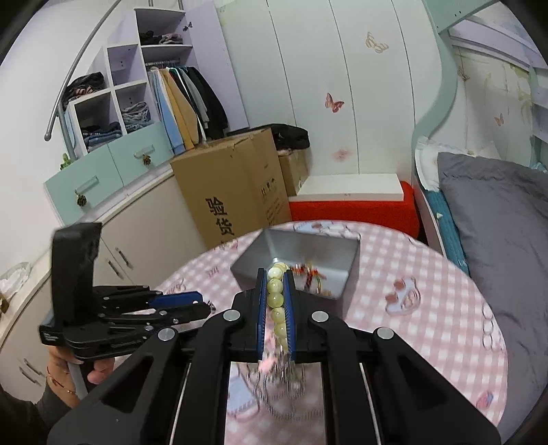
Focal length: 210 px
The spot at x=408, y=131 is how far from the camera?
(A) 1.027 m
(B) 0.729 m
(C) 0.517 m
(A) 1.027 m
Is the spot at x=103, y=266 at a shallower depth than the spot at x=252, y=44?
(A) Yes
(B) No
(A) Yes
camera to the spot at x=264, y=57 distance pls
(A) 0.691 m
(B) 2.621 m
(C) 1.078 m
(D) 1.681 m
(C) 1.078 m
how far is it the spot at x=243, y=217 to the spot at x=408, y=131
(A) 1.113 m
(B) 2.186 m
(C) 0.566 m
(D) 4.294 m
(A) 1.113 m
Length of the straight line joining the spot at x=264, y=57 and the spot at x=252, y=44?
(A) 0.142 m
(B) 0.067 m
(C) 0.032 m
(A) 0.142 m
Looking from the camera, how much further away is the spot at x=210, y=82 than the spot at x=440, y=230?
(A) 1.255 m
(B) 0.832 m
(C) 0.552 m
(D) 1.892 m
(C) 0.552 m
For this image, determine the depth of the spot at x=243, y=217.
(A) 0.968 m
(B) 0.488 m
(A) 0.968 m
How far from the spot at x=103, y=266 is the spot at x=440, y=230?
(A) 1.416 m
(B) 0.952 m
(A) 1.416 m
